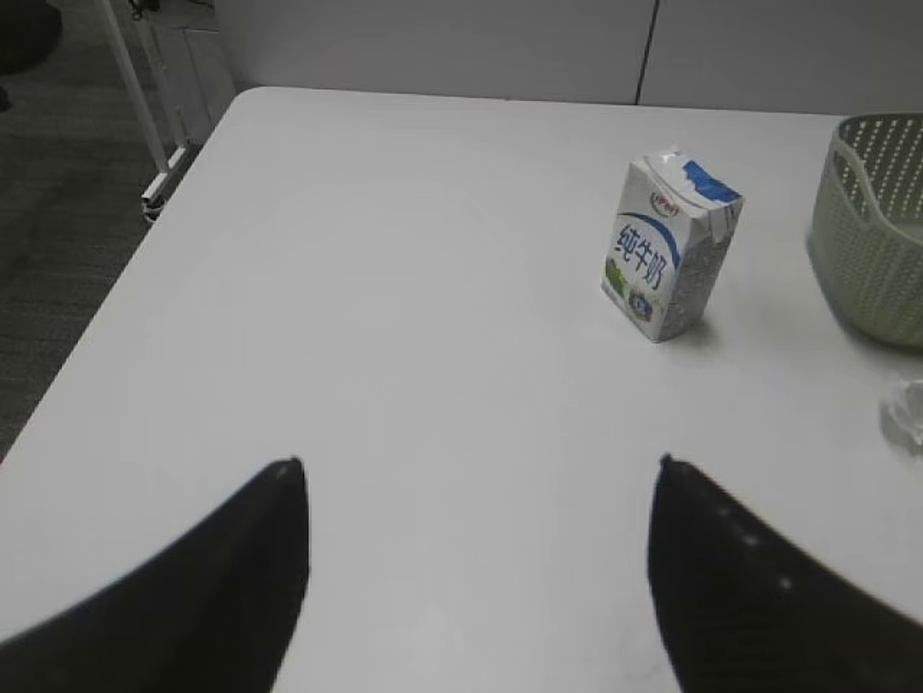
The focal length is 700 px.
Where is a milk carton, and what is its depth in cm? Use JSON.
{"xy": [678, 212], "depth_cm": 41.9}
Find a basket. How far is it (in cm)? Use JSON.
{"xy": [867, 237], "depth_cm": 43.9}
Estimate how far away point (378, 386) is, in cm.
45.0
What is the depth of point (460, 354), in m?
0.47
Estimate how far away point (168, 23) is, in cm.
219.5
